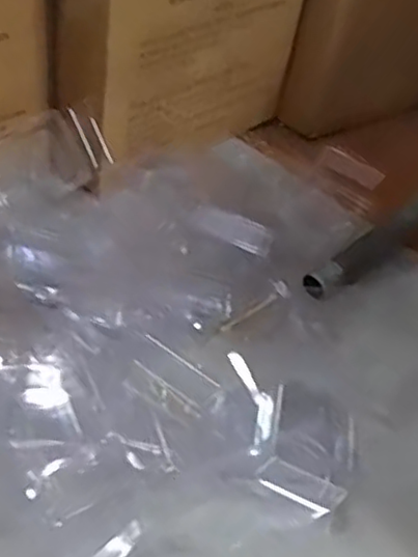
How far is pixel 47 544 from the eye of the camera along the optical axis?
409mm

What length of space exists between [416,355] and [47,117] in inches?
14.88

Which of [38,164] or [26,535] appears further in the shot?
[38,164]

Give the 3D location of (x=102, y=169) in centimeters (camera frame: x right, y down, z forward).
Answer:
(-9.9, -10.1, 62.9)

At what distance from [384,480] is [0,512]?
0.799 ft

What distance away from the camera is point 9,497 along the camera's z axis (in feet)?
1.383

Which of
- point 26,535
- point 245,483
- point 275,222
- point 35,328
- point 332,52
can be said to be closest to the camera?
point 26,535

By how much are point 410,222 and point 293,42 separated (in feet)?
0.801

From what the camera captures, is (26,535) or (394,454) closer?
(26,535)

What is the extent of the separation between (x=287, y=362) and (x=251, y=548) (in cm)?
14.3

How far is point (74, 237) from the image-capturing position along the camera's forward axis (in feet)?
1.934

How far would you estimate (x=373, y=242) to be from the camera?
637 mm

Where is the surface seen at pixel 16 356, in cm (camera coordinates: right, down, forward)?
(-13.8, 5.5, 49.1)

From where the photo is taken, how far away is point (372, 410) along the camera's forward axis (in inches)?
20.42

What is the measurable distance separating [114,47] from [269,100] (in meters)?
0.261

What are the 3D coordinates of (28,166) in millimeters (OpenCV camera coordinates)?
(-176, -109, 651)

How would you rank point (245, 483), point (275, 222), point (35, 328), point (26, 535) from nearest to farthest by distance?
point (26, 535) → point (245, 483) → point (35, 328) → point (275, 222)

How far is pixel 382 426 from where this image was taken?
50.7cm

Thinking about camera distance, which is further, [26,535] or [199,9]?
[199,9]

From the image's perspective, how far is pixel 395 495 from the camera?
47.2cm

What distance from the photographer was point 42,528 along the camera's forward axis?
41.4cm

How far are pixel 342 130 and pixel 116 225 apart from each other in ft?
1.251

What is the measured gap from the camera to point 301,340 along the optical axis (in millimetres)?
554
